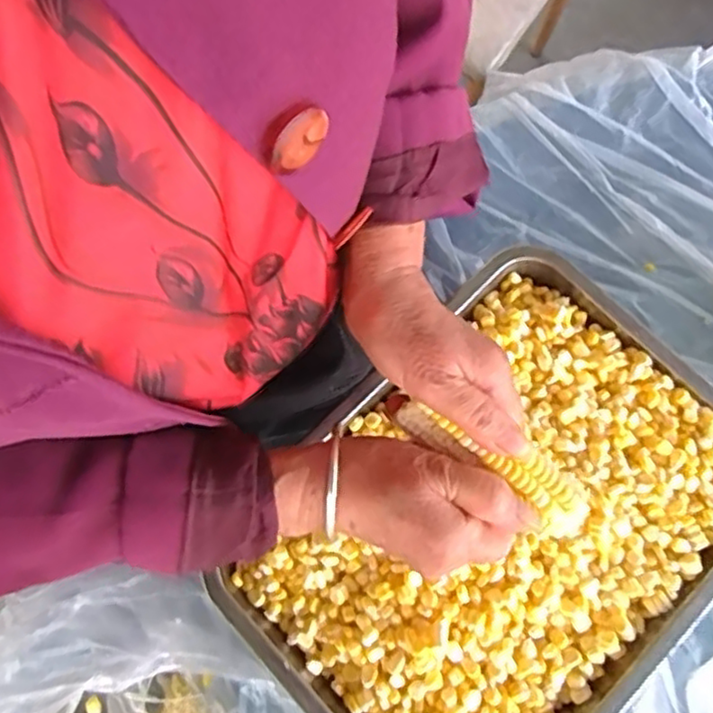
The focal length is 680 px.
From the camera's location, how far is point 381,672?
0.450m

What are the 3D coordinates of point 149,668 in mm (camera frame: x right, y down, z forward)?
(-132, 197, 433)

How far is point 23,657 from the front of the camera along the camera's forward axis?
0.425 metres

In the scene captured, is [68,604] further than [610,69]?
No

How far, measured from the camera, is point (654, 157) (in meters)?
0.603

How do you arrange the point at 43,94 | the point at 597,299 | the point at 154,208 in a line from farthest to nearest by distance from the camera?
the point at 597,299
the point at 154,208
the point at 43,94

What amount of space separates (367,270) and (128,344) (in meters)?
0.137

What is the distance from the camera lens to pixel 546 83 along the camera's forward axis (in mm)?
634

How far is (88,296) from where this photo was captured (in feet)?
0.741

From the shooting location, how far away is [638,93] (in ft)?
2.069

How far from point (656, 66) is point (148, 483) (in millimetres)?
589

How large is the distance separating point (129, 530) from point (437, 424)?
0.546 feet

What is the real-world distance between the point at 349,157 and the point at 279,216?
0.123 ft

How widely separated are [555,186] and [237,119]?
0.455 meters

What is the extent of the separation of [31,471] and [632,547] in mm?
378

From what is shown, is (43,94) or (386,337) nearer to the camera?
(43,94)

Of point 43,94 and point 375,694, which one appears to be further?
point 375,694

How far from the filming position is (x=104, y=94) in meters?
0.192

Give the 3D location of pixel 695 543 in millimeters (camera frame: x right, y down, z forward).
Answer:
(227, 125, 471)

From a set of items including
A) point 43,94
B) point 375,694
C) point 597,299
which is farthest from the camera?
point 597,299

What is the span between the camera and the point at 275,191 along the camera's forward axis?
261 millimetres

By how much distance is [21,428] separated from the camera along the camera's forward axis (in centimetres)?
24.4

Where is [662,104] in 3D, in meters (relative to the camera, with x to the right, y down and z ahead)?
(0.277, -0.231, 0.624)
